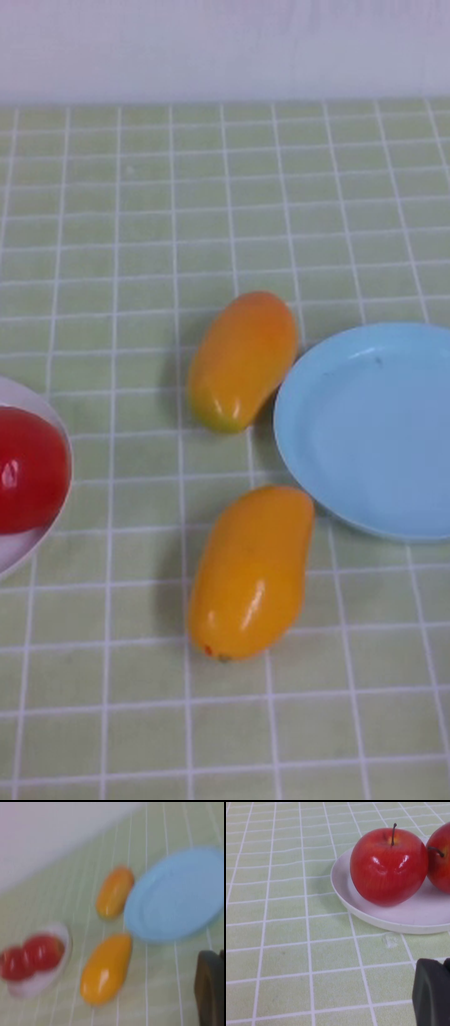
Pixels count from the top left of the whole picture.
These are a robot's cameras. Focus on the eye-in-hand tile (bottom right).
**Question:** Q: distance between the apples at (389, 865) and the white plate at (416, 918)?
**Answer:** Around 6.8 cm, point to point.

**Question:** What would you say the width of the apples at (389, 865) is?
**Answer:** Roughly 8.0 cm.

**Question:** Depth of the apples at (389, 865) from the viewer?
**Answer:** That's 27.6 cm.

